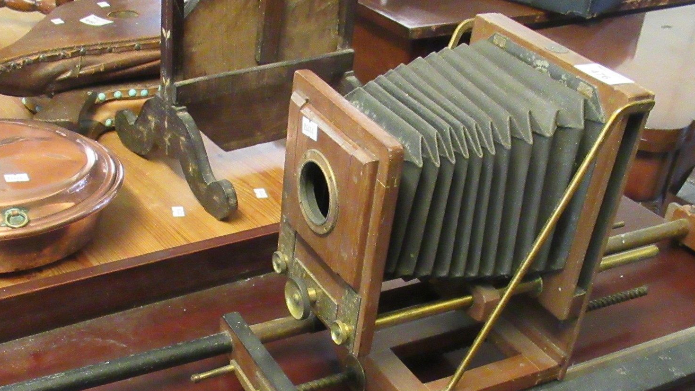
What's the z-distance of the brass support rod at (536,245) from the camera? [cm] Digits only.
106.5

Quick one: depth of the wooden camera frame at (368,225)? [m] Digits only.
1.006

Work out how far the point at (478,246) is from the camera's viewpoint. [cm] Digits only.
110.4

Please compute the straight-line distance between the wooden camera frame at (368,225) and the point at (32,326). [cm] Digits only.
41.2

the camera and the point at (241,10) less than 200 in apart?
yes

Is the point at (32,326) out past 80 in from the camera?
no

